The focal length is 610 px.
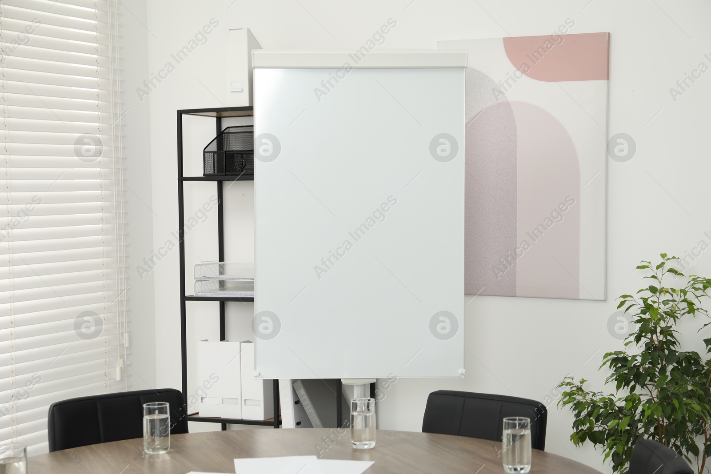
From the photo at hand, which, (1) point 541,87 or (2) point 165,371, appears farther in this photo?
(2) point 165,371

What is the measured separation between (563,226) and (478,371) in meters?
0.82

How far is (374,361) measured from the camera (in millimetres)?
2682

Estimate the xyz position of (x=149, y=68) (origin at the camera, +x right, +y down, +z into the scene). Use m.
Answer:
(-1.19, -0.97, 3.49)

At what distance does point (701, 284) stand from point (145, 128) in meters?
2.95

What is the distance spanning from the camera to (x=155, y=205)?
353 centimetres

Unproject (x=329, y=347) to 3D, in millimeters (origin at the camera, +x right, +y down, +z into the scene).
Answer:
(-115, 490, 2688)

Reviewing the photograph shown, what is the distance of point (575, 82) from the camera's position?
9.19 feet

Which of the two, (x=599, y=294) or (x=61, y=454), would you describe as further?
(x=599, y=294)

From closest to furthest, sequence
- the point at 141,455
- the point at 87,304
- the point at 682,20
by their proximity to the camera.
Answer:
the point at 141,455 → the point at 682,20 → the point at 87,304

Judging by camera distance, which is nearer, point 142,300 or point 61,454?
point 61,454

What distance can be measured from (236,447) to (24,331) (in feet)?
5.13

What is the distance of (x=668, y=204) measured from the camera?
2.70 m

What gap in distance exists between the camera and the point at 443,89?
265 centimetres

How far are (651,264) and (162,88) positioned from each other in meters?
2.73

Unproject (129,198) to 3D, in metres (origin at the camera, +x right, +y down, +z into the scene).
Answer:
(-1.26, -0.21, 3.39)

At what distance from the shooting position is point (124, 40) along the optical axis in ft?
11.1

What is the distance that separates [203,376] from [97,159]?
1.27m

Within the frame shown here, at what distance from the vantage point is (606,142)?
9.08 feet

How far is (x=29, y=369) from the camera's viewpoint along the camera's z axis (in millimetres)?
2871

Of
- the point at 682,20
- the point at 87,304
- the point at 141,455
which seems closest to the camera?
the point at 141,455

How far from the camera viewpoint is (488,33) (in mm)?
2928

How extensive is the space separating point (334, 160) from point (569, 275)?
122cm
